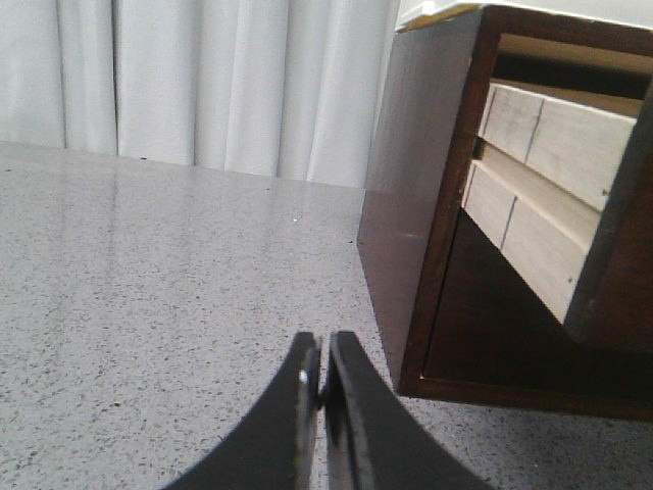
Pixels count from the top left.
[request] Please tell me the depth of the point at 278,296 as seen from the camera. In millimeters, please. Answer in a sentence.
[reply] In camera coordinates, the point at 278,296 has a depth of 385 mm.
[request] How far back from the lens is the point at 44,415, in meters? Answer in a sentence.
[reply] The z-distance from the camera to the point at 44,415 is 0.237 m.
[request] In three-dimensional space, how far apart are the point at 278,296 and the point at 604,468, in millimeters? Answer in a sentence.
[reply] The segment joining the point at 278,296 and the point at 604,468 has a length of 230 mm.
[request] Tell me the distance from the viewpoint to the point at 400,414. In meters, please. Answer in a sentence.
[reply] From the viewpoint of this photo, the point at 400,414 is 0.080 m away.
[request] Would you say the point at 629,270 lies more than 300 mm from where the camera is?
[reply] nope
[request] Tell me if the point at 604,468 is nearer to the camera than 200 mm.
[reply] nope
